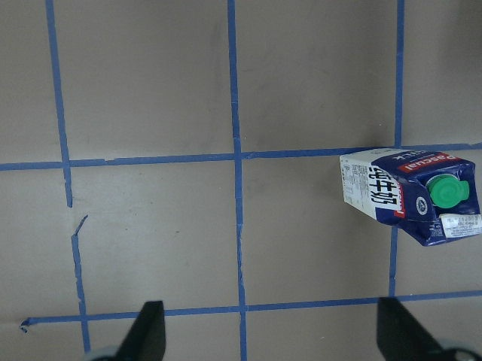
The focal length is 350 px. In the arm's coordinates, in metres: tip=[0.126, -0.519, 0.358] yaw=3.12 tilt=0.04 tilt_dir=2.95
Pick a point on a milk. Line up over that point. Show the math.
Milk: at (410, 197)
Spot straight below the gripper: (242, 195)
Gap right in the image ≈ 0.168 m
Gap up in the image ≈ 0.019 m
Image right, in the arm's axes = (cos(yaw), sin(yaw)) = (cos(3.12), sin(3.12)) = (-1.000, 0.022)
Image up, in the arm's axes = (-sin(yaw), cos(yaw)) = (-0.022, -1.000)
Move = gap right · image right + gap up · image up = 0.168 · (-1.000, 0.022) + 0.019 · (-0.022, -1.000) = (-0.168, -0.015) m
Target = tip + move = (0.126, -0.519) + (-0.168, -0.015) = (-0.042, -0.534) m
Distance to move = √((-0.168)² + (-0.015)²) = 0.169 m
Lined up before the move (within 0.02 m)? 0.169 ≥ 0.02, so no
